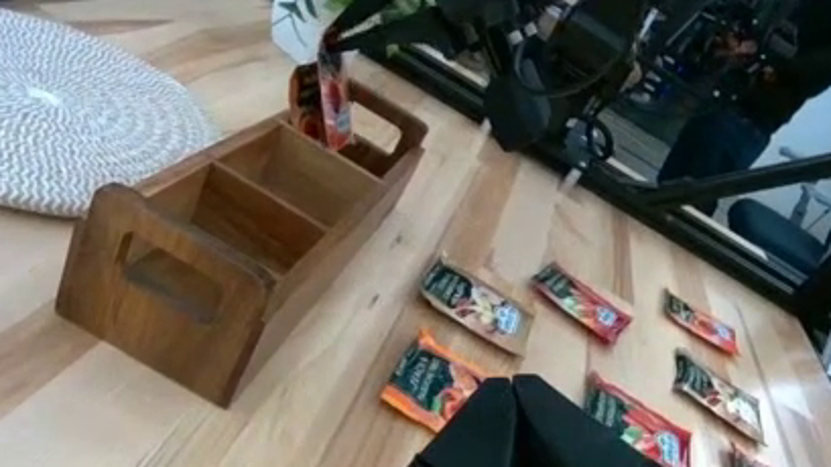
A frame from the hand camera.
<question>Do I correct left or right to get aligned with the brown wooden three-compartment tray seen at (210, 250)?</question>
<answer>left</answer>
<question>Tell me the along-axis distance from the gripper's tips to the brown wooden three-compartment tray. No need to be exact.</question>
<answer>13 cm</answer>
